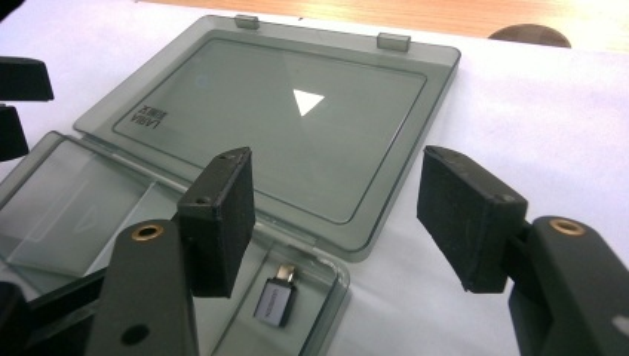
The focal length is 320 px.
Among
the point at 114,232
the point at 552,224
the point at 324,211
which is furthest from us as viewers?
the point at 114,232

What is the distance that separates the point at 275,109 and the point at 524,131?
0.140 m

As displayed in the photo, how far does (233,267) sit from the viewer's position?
80 mm

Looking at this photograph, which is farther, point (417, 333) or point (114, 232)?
point (114, 232)

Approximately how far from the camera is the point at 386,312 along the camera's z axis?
0.137m

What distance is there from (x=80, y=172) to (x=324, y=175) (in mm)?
127

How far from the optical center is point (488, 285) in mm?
78

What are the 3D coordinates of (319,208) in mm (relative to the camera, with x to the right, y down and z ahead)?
(3, 16, 166)

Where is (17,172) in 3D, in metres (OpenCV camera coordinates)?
(-0.169, -0.003, 0.182)

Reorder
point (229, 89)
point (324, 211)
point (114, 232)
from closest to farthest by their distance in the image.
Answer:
1. point (324, 211)
2. point (114, 232)
3. point (229, 89)

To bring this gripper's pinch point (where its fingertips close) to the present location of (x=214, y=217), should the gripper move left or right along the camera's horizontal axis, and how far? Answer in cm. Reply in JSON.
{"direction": "left", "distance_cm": 3.1}

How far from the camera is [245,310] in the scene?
0.493 ft

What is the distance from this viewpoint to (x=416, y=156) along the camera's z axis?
16.7 cm

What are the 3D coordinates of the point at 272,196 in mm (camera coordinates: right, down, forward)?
(-23, 10, 177)

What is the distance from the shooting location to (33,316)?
61 mm

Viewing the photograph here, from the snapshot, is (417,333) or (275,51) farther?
(275,51)

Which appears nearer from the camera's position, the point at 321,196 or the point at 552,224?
the point at 552,224

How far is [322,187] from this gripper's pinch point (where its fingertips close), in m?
0.060

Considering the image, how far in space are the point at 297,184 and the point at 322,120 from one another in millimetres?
44

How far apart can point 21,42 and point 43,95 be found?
9.42 inches

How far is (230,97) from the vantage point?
0.224 meters

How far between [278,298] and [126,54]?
26.6 centimetres

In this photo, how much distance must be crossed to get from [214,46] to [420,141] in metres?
0.183

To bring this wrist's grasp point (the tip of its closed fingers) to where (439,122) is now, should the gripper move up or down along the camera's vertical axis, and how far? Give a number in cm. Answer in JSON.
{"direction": "up", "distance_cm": 3.6}

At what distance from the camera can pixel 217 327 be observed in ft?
0.475

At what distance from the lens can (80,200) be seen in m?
0.170

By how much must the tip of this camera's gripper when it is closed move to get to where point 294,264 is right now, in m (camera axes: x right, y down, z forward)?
(-0.018, 0.035, 0.042)
